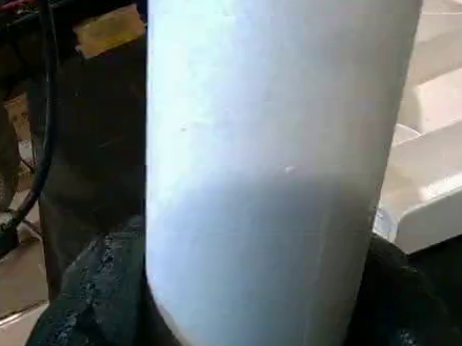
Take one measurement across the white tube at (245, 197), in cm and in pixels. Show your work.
Actual size ≈ 3.7 cm
Edge pixels: (147, 197), (377, 199)
Size in pixels = √((377 − 147)² + (199 − 197)²) = 230 px
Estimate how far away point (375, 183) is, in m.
0.064
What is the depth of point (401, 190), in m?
0.216
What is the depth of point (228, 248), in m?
0.062
